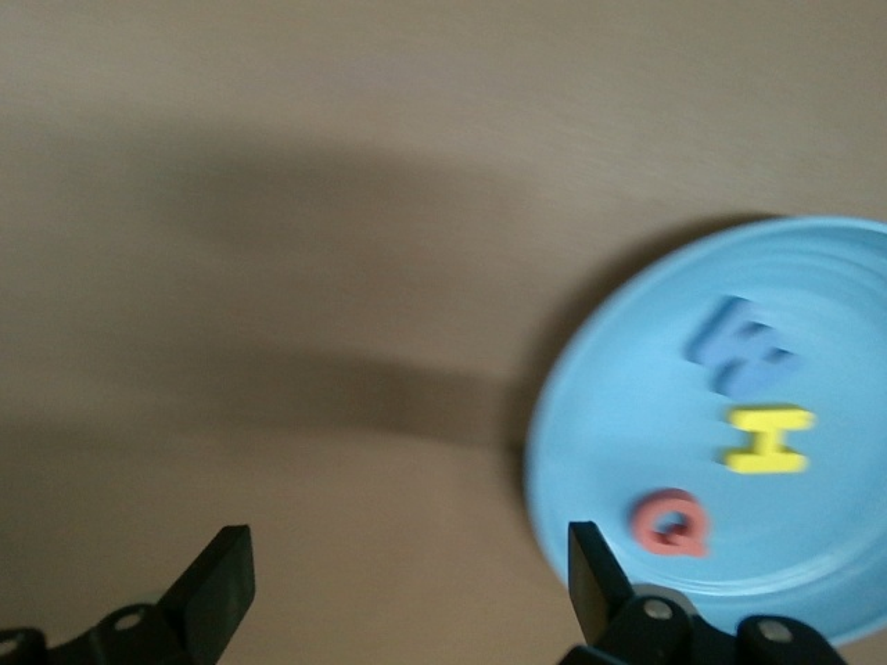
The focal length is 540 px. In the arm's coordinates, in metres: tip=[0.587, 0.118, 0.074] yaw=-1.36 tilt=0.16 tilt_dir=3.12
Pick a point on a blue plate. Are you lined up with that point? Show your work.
Blue plate: pixel (610, 417)
Going straight down, the gripper lands at: (426, 422)
Gap right in the picture ≈ 0.080 m
Gap up in the picture ≈ 0.003 m
Picture right, in the arm's axes = (cos(yaw), sin(yaw)) = (cos(-1.36), sin(-1.36)) = (0.209, -0.978)
Picture up, in the arm's axes = (-sin(yaw), cos(yaw)) = (0.978, 0.209)
Move = gap right × picture right + gap up × picture up = 0.080 × (0.209, -0.978) + 0.003 × (0.978, 0.209) = (0.020, -0.078) m
Goal = tip + move = (0.587, 0.118) + (0.020, -0.078) = (0.607, 0.040) m
Distance to move = √(0.020² + (-0.078)²) = 0.081 m
Lined up (within 0.02 m)? 0.081 ≥ 0.02, so no
